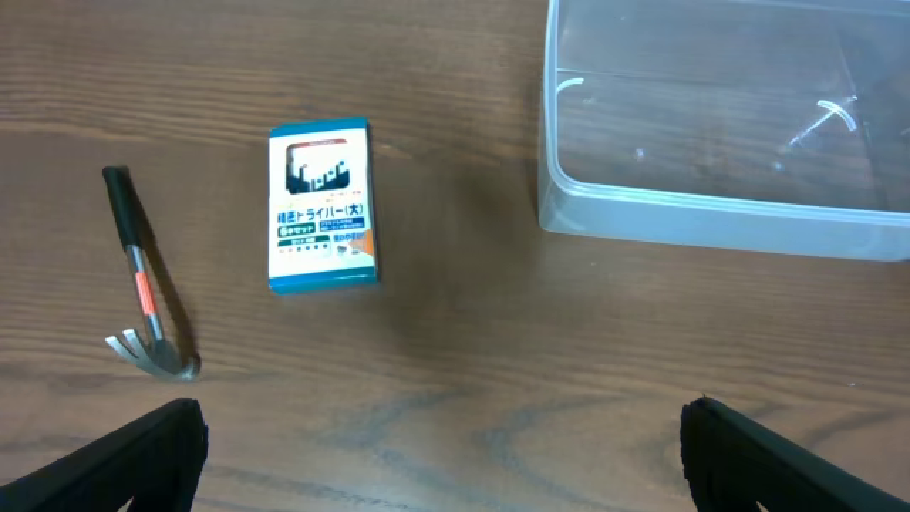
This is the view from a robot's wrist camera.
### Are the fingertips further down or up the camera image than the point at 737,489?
up

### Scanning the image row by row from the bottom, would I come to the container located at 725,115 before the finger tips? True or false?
false

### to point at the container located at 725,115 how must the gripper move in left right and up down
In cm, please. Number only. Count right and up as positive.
[23.8, 0.5]

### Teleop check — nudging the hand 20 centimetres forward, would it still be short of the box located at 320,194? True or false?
true

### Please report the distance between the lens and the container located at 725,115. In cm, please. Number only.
40.8

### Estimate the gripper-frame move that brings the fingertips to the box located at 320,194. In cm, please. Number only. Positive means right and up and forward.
[-10.4, -3.9, 26.2]

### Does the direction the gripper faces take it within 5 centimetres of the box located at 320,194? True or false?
false

